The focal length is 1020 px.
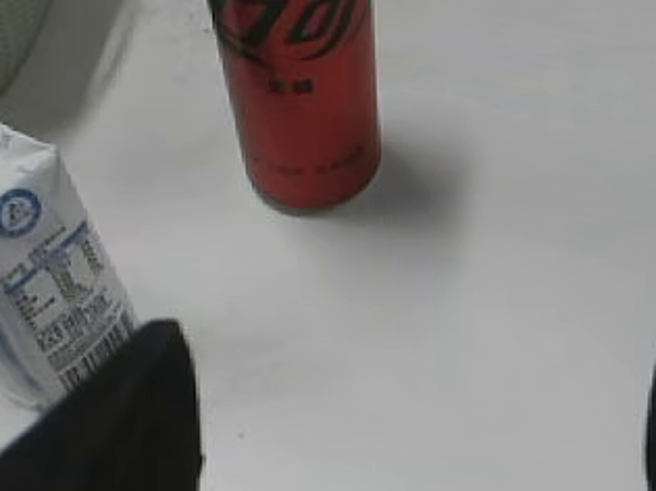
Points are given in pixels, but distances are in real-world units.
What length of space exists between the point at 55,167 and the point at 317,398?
0.12 m

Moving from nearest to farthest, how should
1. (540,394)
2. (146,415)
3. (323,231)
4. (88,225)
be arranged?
(146,415), (88,225), (540,394), (323,231)

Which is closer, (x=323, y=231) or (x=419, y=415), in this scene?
(x=419, y=415)

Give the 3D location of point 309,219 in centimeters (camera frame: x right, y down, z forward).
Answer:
(-0.7, -1.0, 39.9)

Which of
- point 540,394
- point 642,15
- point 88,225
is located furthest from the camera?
point 642,15

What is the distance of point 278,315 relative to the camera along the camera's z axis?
14.73 inches

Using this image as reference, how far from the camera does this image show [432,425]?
342 millimetres

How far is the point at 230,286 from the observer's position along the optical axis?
38.4 cm

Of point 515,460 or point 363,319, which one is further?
point 363,319

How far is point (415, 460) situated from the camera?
33.6 centimetres

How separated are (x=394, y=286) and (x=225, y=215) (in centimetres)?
7.5

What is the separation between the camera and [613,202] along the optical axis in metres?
0.39

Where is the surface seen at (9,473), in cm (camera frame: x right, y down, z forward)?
(-2.6, 1.9, 9.0)

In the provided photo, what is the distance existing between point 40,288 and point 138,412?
8.63 inches

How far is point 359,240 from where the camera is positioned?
1.282 feet

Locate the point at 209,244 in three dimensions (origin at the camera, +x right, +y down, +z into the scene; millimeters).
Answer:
(-45, -1, 396)

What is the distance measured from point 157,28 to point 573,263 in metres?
0.22

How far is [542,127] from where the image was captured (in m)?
0.41

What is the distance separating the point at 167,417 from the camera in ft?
0.36

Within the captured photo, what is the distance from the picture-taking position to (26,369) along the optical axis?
0.34m

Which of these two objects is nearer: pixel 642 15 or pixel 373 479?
pixel 373 479

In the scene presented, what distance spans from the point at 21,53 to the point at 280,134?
153mm

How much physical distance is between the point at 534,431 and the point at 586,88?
0.16 metres
